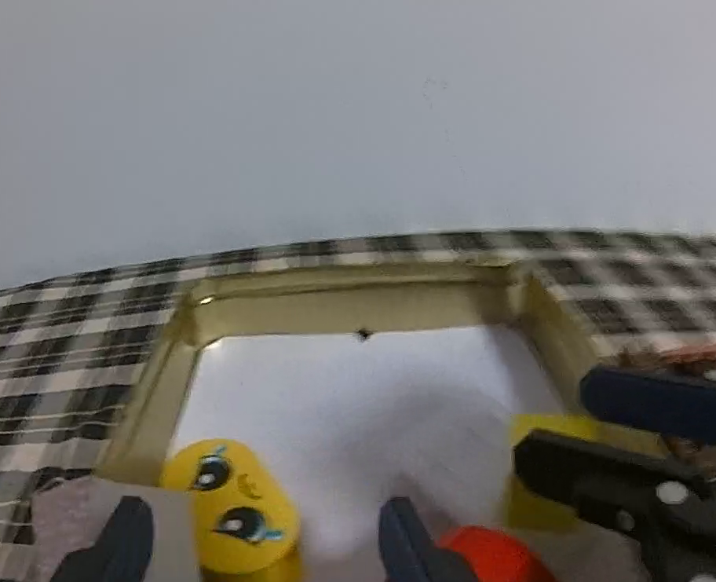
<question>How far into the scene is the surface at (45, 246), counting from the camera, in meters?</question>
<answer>~0.395 meters</answer>
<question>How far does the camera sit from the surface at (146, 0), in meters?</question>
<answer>~0.317 meters</answer>
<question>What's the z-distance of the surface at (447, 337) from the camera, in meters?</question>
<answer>~0.275 meters</answer>
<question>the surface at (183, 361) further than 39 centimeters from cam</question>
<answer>no</answer>
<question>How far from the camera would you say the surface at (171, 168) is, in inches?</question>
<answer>~15.2 inches</answer>
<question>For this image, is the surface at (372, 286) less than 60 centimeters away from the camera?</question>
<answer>yes</answer>
